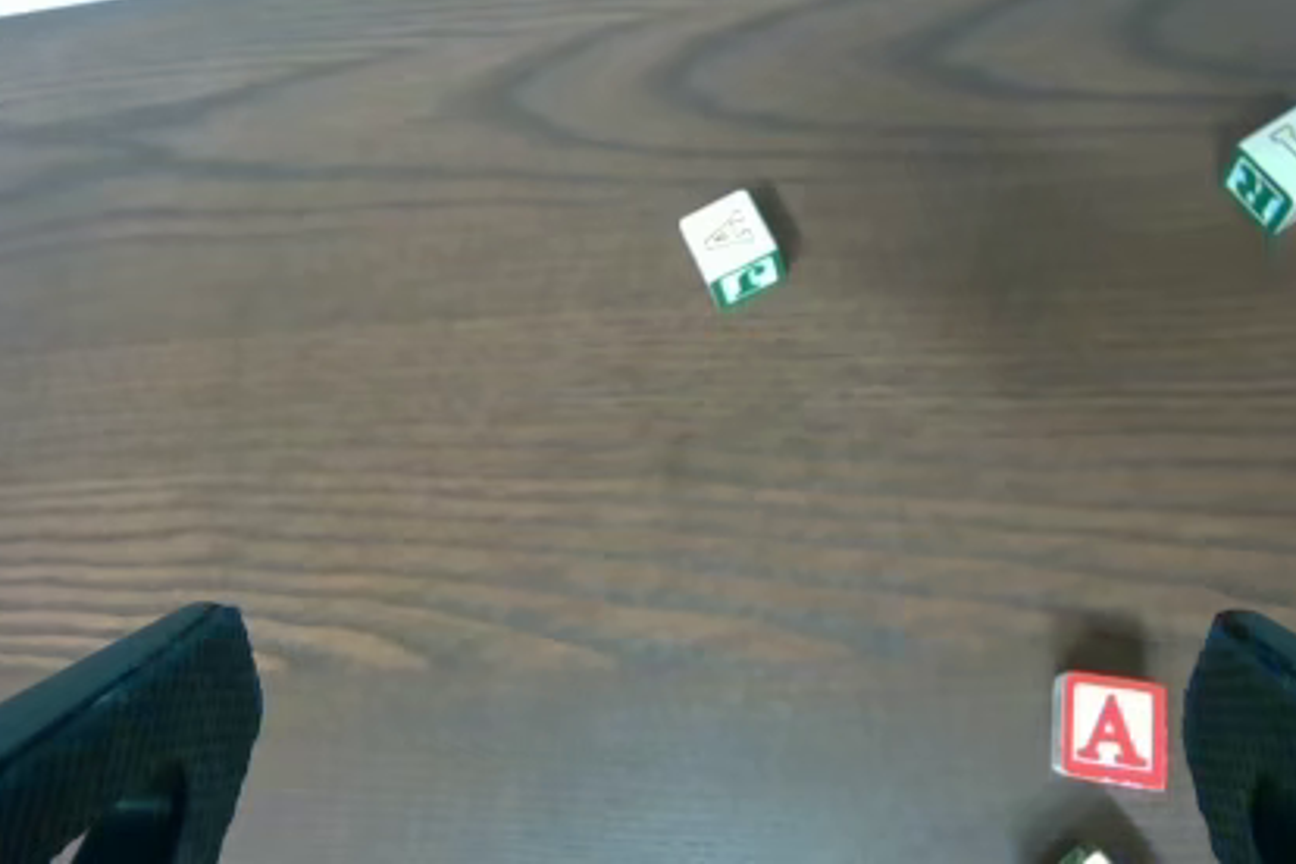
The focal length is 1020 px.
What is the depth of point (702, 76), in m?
0.461
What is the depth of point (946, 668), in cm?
34.9
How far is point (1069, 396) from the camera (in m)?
0.376
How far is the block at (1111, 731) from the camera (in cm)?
28.6
